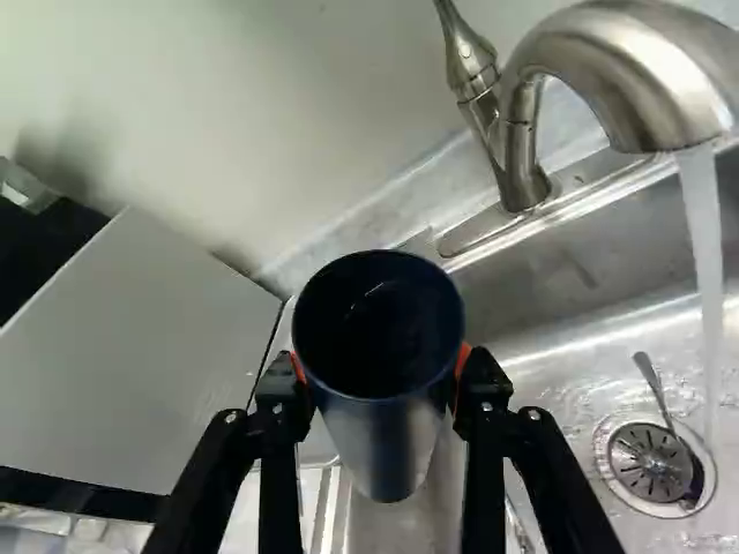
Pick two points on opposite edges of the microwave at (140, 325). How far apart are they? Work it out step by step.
Real size ~ 41.2 cm
Edge pixels: (140, 210), (140, 521)
Size in pixels = 521 - 210 = 311 px
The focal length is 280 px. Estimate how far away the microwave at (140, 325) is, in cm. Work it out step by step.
Depth = focal length * real size / size in pixels = 280 * 41.2 / 311 = 37.1 cm
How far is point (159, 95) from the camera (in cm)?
36.8
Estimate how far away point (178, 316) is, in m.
0.409
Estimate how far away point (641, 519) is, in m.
0.289
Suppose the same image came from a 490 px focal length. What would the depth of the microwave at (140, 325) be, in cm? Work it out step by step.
Depth = focal length * real size / size in pixels = 490 * 41.2 / 311 = 64.9 cm
